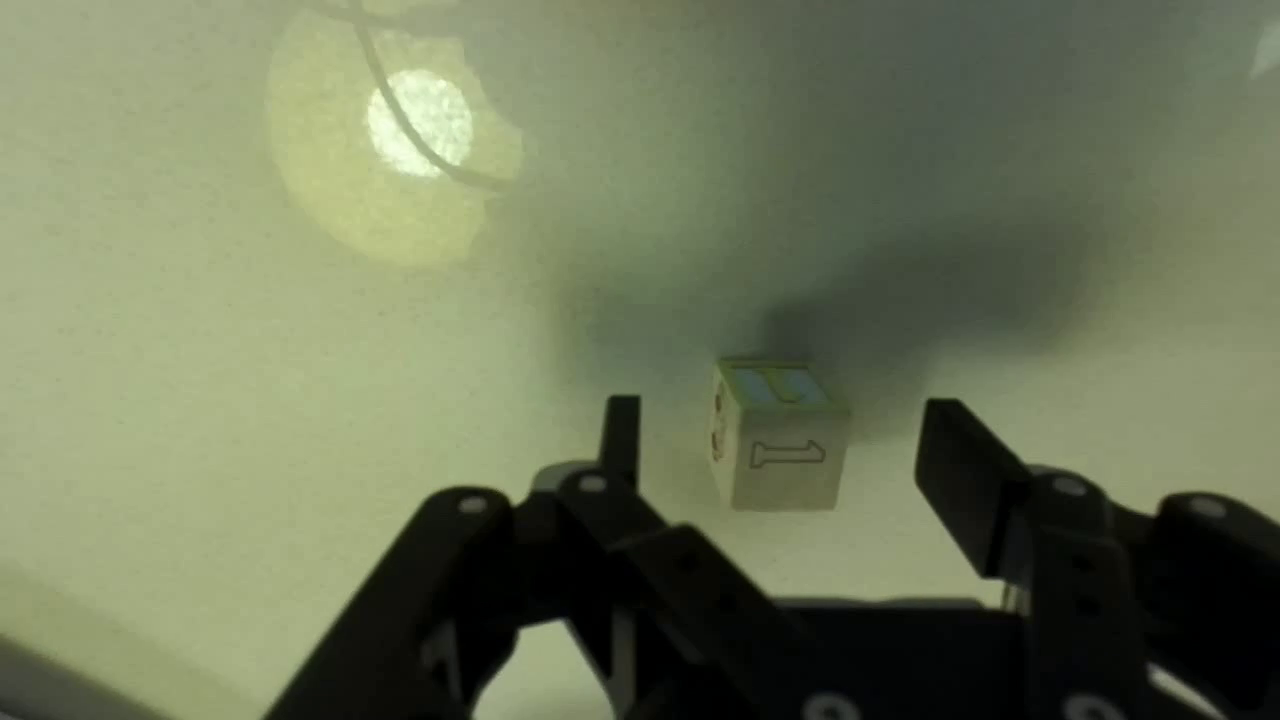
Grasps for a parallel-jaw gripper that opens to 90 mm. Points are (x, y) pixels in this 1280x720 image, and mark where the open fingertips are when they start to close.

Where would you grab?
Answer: [[671, 420], [855, 415]]

